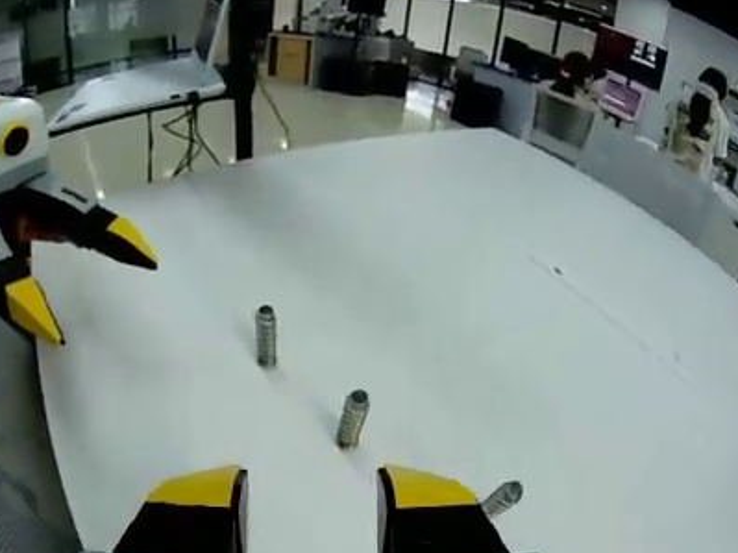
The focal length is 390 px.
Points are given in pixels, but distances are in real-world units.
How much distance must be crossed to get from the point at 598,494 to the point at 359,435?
21.2cm

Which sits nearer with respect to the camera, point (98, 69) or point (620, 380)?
point (620, 380)

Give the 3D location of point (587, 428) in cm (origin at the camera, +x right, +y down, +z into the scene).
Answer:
(20.6, 13.2, 30.1)

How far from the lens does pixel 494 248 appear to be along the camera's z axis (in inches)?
20.59

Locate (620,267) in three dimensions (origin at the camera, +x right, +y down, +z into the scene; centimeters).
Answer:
(43.0, -2.2, 56.6)

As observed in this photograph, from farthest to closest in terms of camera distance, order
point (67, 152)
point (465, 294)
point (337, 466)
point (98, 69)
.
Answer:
point (98, 69), point (67, 152), point (465, 294), point (337, 466)

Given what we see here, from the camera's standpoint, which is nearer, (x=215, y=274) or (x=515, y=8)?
(x=215, y=274)

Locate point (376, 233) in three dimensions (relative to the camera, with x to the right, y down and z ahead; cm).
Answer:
(1.0, -5.4, 50.1)

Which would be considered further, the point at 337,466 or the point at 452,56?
the point at 452,56

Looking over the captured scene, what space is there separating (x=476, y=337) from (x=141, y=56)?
5.627 meters

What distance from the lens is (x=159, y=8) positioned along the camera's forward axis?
383.5 centimetres

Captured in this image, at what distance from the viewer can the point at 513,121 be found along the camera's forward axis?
4305 mm

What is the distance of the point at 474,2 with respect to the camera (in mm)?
4497

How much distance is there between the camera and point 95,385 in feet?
0.827

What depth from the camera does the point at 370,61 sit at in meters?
4.777

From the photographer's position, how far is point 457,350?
0.356 m

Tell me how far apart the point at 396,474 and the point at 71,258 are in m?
0.462

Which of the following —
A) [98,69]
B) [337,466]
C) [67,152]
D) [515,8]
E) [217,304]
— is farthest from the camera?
[515,8]

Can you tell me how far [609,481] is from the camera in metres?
0.256

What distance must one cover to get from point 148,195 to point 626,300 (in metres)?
0.725

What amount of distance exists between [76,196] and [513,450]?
1.279ft

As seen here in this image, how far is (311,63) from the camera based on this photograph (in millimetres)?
4675

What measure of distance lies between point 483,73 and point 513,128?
2.914 feet
